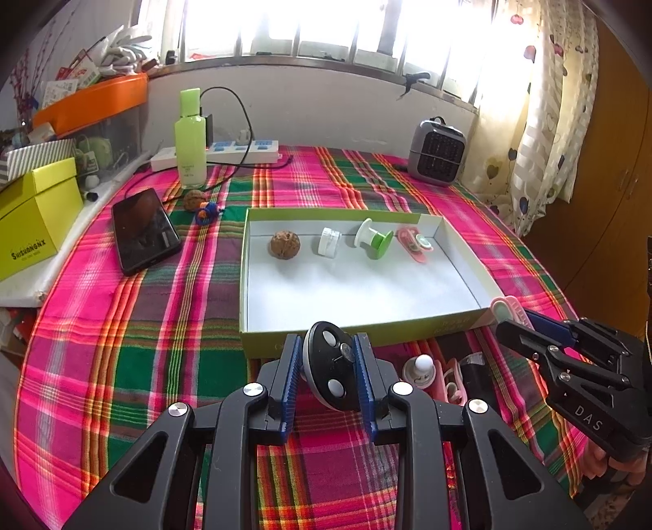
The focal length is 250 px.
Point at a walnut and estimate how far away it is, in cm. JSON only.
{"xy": [285, 244], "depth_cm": 23.2}
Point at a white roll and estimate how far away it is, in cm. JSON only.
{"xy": [328, 241], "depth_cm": 24.0}
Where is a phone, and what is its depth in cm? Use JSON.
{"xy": [144, 230], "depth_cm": 23.4}
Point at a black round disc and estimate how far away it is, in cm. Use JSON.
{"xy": [332, 367], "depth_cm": 10.9}
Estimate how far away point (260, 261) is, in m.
0.239
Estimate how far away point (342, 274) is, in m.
0.243
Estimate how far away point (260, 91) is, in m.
0.466
